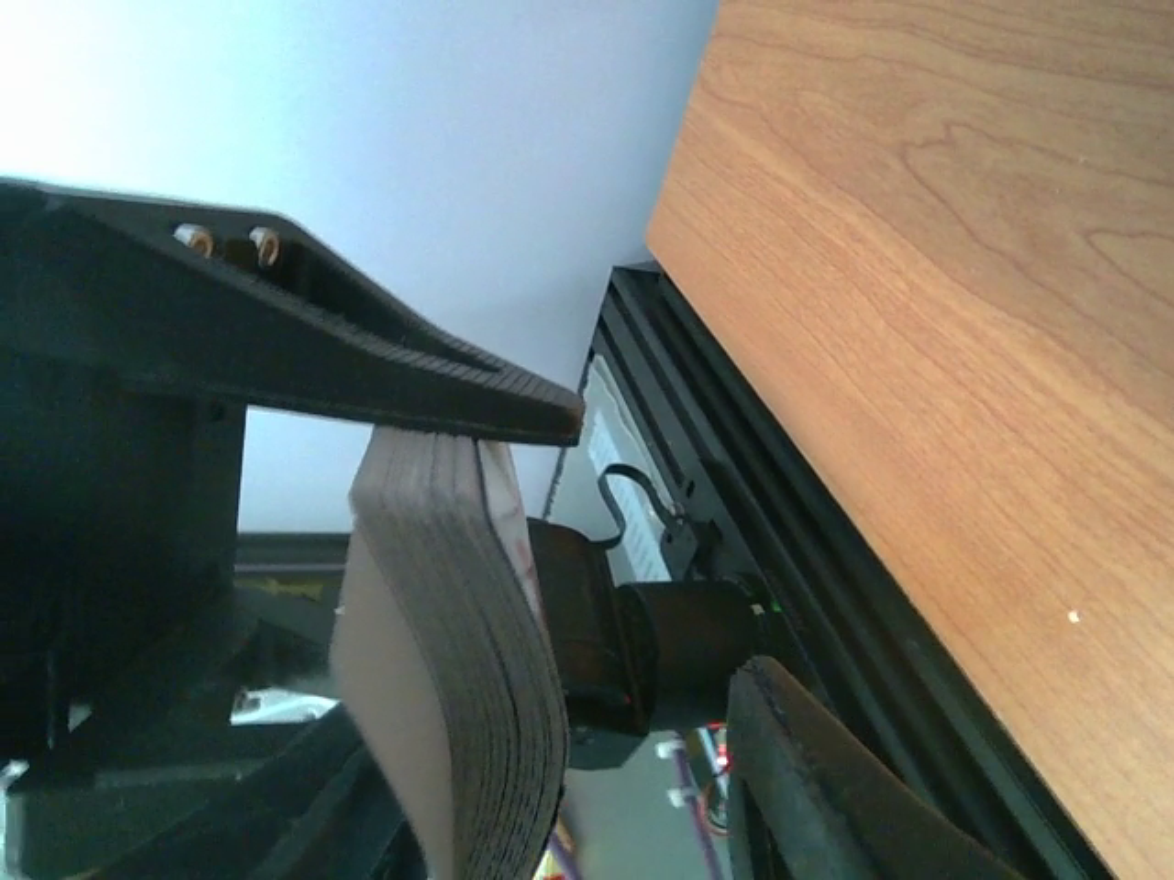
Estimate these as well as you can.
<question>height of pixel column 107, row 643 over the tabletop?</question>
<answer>Measured up from the tabletop, pixel column 107, row 643 is at 22.2 cm.</answer>
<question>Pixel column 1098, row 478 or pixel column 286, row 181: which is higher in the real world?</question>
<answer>Of pixel column 1098, row 478 and pixel column 286, row 181, pixel column 286, row 181 is higher.</answer>
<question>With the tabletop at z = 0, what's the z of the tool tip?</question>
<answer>The fingertips are 15.2 cm off the tabletop.</answer>
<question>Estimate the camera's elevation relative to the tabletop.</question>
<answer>The lens's height over the tabletop is 18.7 cm.</answer>
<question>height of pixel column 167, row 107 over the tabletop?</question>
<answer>Measured up from the tabletop, pixel column 167, row 107 is at 28.5 cm.</answer>
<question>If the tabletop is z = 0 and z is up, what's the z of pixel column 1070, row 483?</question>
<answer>Measured up from the tabletop, pixel column 1070, row 483 is at 0.0 cm.</answer>
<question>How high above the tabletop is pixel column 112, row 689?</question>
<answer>Measured up from the tabletop, pixel column 112, row 689 is at 22.2 cm.</answer>
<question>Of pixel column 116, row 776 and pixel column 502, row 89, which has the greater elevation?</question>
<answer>Of pixel column 116, row 776 and pixel column 502, row 89, pixel column 116, row 776 is higher.</answer>
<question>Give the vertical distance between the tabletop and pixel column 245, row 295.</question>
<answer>Measured up from the tabletop, pixel column 245, row 295 is at 19.9 cm.</answer>
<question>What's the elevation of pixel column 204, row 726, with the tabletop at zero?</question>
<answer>Pixel column 204, row 726 is 20.5 cm above the tabletop.</answer>
